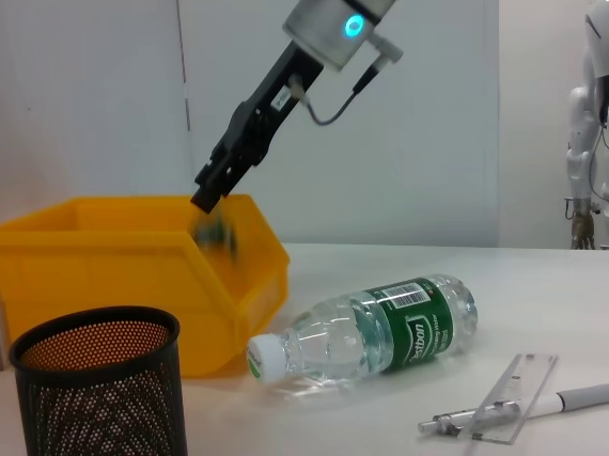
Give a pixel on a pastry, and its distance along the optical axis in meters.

no pastry visible

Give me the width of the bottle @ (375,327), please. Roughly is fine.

about 0.06 meters

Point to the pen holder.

(95,392)

